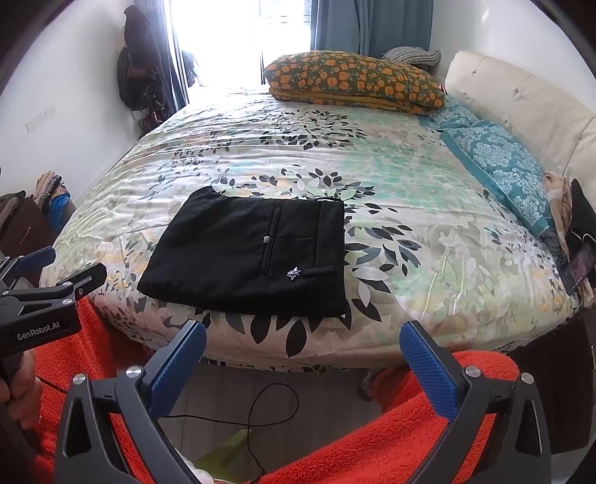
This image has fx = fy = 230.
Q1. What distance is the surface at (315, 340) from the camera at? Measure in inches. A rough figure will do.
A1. Looks like 12 in.

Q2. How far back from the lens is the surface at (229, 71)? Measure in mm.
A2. Its depth is about 2286 mm.

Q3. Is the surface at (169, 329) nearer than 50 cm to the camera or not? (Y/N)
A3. Y

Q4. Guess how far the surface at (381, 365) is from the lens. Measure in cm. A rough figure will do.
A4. The camera is 34 cm from the surface at (381, 365).

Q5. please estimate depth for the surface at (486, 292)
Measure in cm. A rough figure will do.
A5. I'd estimate 33 cm.

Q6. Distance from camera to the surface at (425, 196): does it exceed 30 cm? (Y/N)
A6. Y

